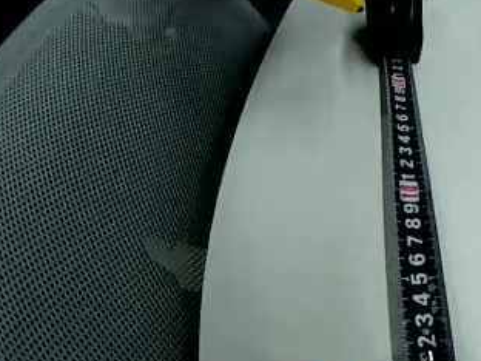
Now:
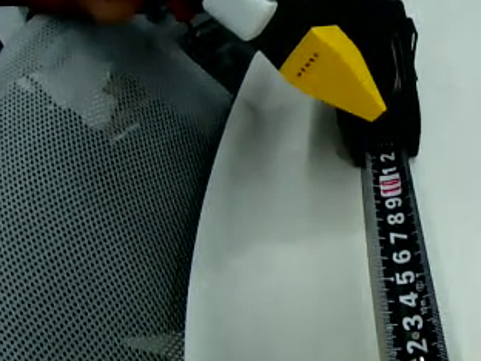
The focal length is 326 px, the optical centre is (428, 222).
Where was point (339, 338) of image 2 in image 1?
[350, 159]
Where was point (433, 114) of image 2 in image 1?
[430, 43]
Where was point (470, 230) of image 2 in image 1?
[448, 105]
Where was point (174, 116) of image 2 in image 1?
[228, 34]
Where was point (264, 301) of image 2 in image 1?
[296, 141]
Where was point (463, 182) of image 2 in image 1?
[446, 80]
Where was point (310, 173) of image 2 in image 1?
[338, 71]
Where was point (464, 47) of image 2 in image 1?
[459, 6]
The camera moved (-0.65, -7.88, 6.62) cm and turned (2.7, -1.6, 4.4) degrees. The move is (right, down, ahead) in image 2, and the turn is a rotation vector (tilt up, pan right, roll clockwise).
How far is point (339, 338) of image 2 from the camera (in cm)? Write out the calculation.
Same point in image 1: (350, 159)
Lens distortion: too large to triangulate
Depth by eye: about 13.7 cm
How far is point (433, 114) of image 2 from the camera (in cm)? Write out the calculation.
Same point in image 1: (430, 43)
Lens distortion: too large to triangulate
Depth by eye: about 20.6 cm
